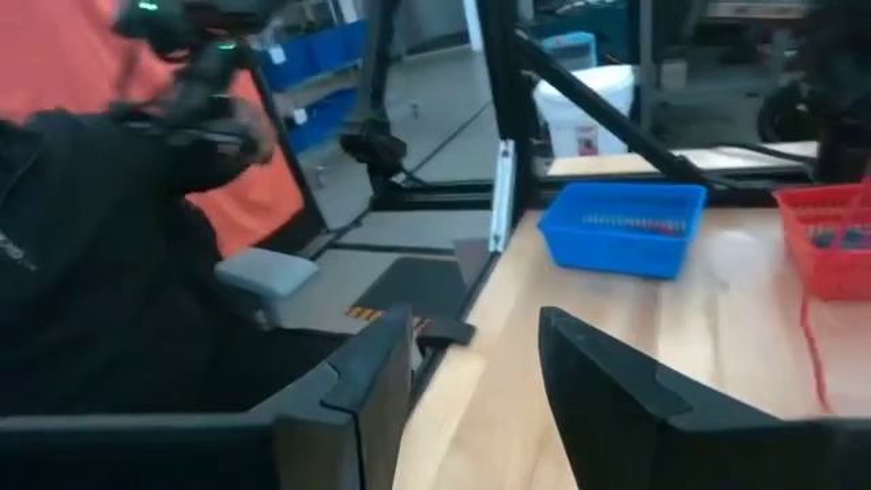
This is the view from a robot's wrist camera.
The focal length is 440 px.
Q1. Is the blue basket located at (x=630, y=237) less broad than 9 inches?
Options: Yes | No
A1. Yes

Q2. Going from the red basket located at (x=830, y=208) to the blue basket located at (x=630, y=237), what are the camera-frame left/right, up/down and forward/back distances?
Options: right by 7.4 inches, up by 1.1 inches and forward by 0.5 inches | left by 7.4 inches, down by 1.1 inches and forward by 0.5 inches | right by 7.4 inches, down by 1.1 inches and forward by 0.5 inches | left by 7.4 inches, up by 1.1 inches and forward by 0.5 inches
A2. left by 7.4 inches, down by 1.1 inches and forward by 0.5 inches

